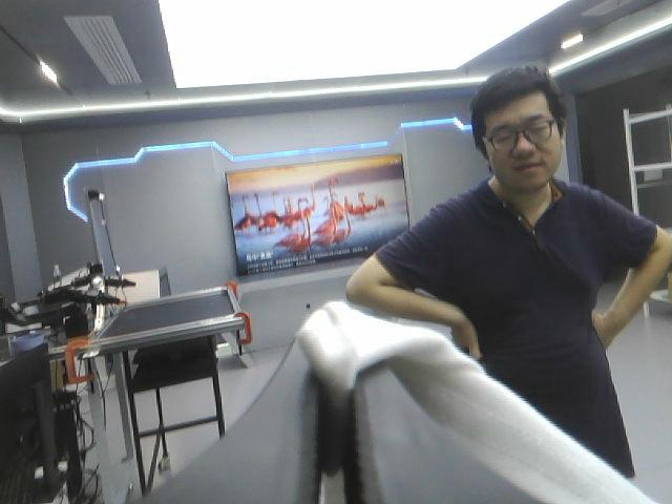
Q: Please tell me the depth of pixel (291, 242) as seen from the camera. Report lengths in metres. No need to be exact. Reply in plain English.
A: The camera sees pixel (291, 242) at a depth of 4.9 m.
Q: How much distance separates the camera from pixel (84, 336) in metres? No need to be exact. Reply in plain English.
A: From the look of it, pixel (84, 336) is 2.3 m from the camera.
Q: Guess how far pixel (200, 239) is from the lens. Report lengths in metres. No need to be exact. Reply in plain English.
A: The scene depth at pixel (200, 239) is 4.8 m.
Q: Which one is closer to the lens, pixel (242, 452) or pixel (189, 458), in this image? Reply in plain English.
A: Checking pixel (242, 452) against pixel (189, 458), the one with less depth is pixel (242, 452).
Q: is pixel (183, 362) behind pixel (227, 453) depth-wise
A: yes
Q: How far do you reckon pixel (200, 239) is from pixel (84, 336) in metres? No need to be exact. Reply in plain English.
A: distance from pixel (200, 239) to pixel (84, 336) is roughly 2.5 m
